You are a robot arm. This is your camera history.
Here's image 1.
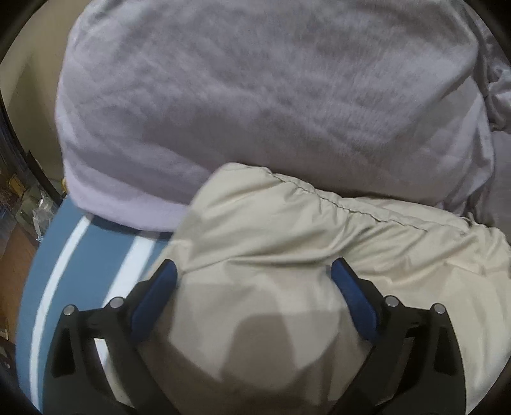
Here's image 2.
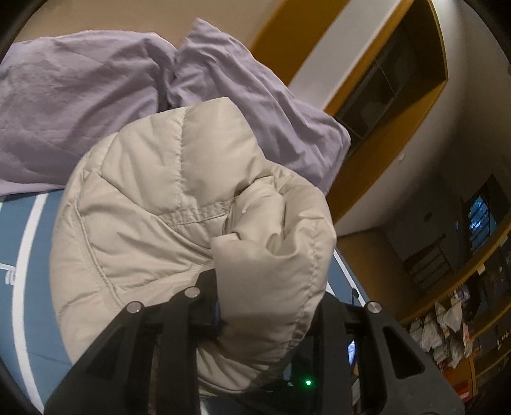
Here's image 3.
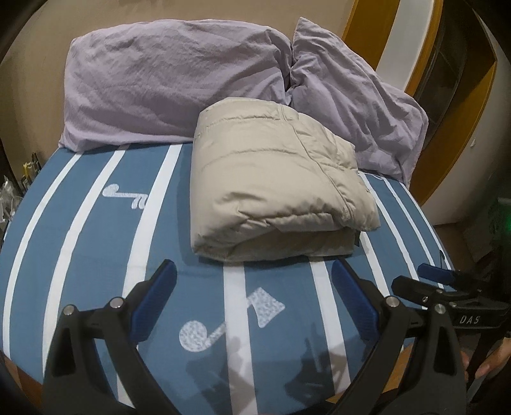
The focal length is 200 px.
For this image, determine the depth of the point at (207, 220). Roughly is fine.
It's about 21 centimetres away.

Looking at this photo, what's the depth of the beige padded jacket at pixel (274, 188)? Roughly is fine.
Roughly 20 centimetres from the viewpoint.

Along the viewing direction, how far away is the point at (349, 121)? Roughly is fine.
It's 44 centimetres away.

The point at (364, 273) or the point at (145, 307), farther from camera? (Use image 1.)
That would be the point at (364, 273).

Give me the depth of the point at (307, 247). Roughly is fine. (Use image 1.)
Looks like 11 centimetres.

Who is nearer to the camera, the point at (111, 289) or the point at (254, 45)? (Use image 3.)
The point at (111, 289) is closer to the camera.

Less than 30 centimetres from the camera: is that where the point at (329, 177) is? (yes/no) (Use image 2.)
no

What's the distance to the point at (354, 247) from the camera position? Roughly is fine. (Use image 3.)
31 centimetres, roughly.

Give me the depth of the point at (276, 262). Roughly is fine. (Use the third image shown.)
That's 28 centimetres.

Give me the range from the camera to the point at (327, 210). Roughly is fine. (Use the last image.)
The depth is 21 centimetres.

